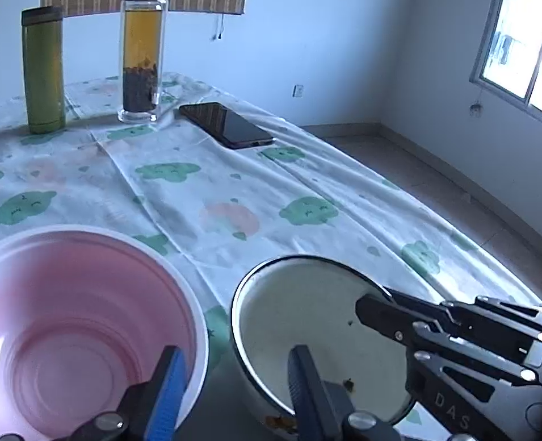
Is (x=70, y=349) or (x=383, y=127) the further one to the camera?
(x=383, y=127)

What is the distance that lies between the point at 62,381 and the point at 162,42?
44.5 cm

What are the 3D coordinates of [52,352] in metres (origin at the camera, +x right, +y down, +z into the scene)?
(-0.116, 0.068, 0.149)

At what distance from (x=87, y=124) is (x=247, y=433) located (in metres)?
0.46

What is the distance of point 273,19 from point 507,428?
2.41 meters

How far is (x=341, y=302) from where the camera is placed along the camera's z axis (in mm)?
199

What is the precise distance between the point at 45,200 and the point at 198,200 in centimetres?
15.1

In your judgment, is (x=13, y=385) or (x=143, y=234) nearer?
(x=13, y=385)

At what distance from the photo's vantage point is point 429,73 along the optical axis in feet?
9.28

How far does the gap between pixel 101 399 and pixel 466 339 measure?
0.20 metres

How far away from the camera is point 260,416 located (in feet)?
0.46

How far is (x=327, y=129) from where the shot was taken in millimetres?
2930

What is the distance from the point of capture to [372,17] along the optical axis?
251.1 cm

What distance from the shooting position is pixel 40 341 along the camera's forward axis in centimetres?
14.8

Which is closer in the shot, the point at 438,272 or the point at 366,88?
the point at 438,272

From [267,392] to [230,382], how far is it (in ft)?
0.20

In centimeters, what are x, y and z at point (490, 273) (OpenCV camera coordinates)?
(24.8, 4.9, 33.2)

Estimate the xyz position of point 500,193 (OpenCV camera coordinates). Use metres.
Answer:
(2.040, -0.309, 2.602)

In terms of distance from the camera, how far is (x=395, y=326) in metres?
0.17

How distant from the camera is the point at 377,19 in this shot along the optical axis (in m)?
2.55

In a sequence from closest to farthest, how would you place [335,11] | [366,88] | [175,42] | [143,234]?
[143,234]
[175,42]
[335,11]
[366,88]

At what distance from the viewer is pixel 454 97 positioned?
271.9 cm

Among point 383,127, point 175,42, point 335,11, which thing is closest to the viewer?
point 175,42
